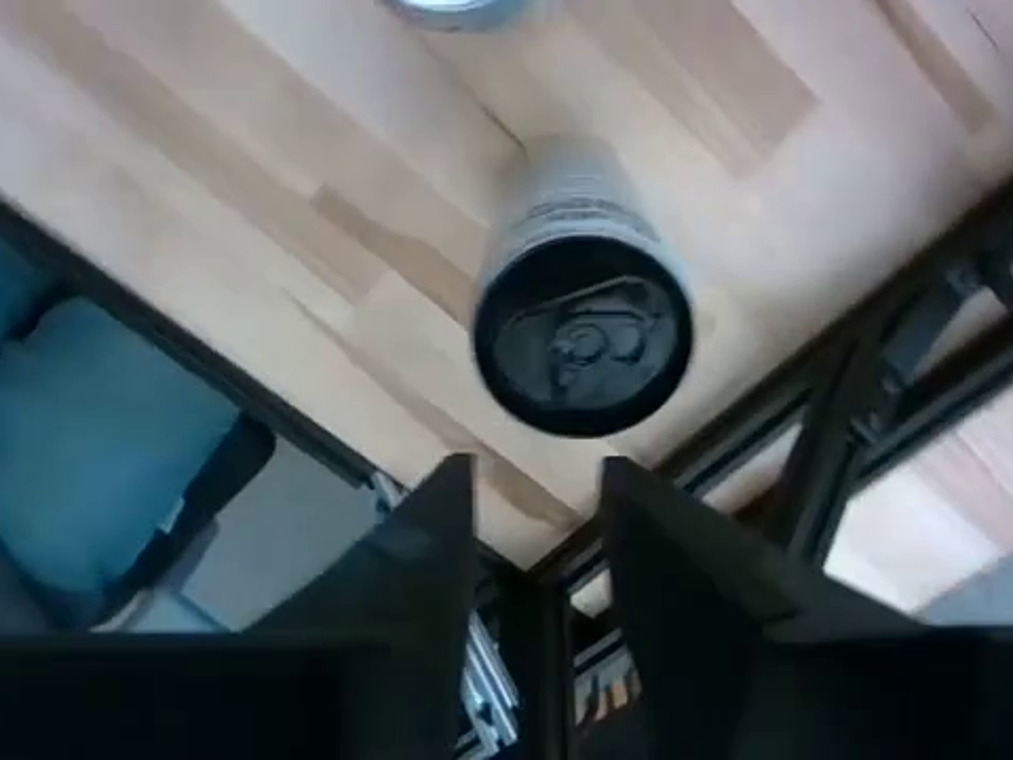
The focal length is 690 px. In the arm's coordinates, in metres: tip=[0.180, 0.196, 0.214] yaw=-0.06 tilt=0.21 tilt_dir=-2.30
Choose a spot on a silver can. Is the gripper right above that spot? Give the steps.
Silver can: at (572, 317)
Going straight down, the gripper lands at: (570, 300)
Error right in the image ≈ 0.000 m
Error up in the image ≈ -0.005 m
Image right, in the arm's axes = (cos(yaw), sin(yaw)) = (cos(-0.06), sin(-0.06)) = (0.998, -0.060)
Image up, in the arm's axes = (-sin(yaw), cos(yaw)) = (0.060, 0.998)
Move = error right * image right + error up * image up = 0.000 * (0.998, -0.060) + (-0.005) * (0.060, 0.998) = (0.000, -0.005) m
Target = tip + move = (0.180, 0.196) + (0.000, -0.005) = (0.180, 0.191) m
Distance to move = sqrt(0.000^2 + (-0.005)^2) = 0.005 m
Lined up (within 0.02 m)? 0.005 < 0.02, so yes
